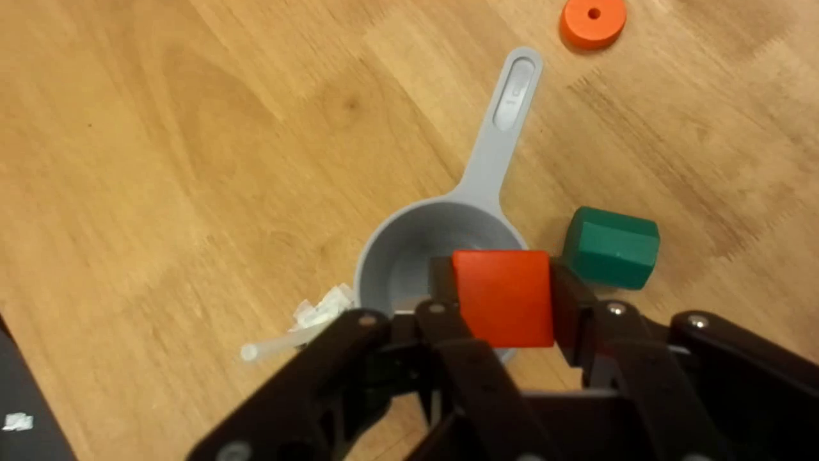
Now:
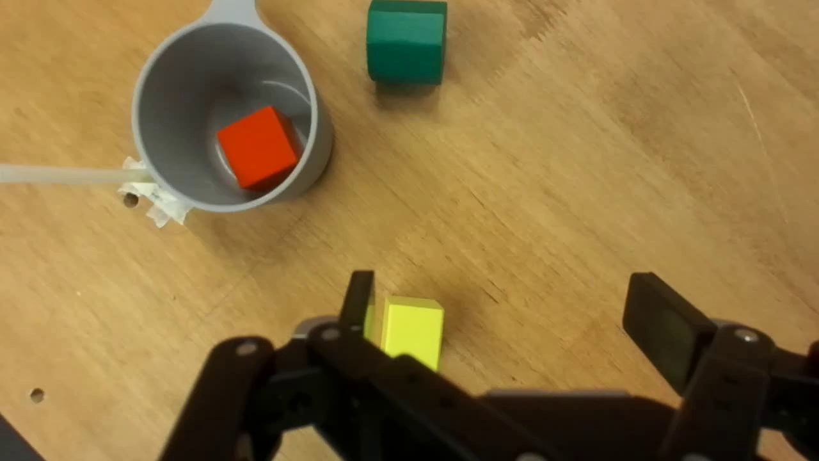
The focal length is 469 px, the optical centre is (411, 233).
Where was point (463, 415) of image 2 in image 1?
on the gripper
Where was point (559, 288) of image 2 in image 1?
out of view
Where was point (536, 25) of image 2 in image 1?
[727, 245]
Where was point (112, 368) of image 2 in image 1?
out of view
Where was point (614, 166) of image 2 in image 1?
hidden
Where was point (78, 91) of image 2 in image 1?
[270, 230]
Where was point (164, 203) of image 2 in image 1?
hidden
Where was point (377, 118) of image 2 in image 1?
hidden
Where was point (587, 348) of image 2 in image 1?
out of view
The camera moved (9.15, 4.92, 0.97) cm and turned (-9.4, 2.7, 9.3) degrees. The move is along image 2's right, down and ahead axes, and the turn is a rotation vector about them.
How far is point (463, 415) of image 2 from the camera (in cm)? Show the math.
Match in image 1: it moves with the camera, so can't triangulate
Depth by eye ~ 8.1 cm
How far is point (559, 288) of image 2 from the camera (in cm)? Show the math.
Match in image 1: out of view, so can't triangulate
Depth by eye ~ 26.1 cm
